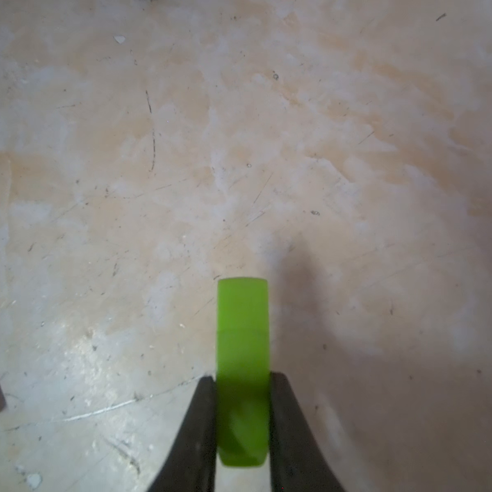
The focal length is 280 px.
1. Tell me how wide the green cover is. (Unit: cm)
1.7 centimetres
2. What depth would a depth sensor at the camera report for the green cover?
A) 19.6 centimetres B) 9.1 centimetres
B) 9.1 centimetres
